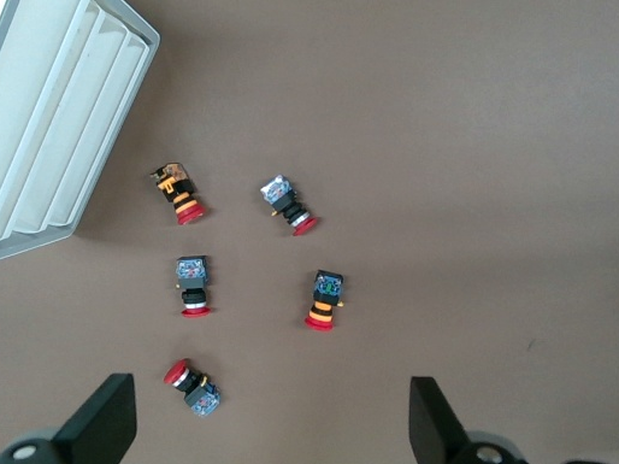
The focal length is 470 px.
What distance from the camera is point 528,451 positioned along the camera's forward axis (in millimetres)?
691

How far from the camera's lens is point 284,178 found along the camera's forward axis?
61.8cm

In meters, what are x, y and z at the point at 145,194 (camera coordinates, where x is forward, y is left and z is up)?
(0.615, 0.219, 0.050)

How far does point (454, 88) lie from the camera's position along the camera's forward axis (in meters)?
0.61

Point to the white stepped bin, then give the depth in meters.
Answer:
[27, 127], 0.388 meters

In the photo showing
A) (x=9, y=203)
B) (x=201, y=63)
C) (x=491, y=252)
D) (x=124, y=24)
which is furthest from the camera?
(x=491, y=252)

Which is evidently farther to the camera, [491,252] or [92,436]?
[491,252]

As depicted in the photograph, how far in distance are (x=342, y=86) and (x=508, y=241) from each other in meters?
0.31

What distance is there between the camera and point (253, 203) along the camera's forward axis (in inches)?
24.48

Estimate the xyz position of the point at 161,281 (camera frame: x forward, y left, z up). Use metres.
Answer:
(0.633, 0.201, -0.067)

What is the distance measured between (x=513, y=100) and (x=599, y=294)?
0.30 m

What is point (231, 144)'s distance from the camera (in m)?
0.61

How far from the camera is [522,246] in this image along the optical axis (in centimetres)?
64.4

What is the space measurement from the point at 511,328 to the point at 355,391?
0.24 meters

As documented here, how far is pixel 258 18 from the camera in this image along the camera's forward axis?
23.13 inches

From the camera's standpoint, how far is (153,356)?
0.65 metres

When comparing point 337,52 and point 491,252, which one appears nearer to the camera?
point 337,52

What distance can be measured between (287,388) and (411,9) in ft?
1.76
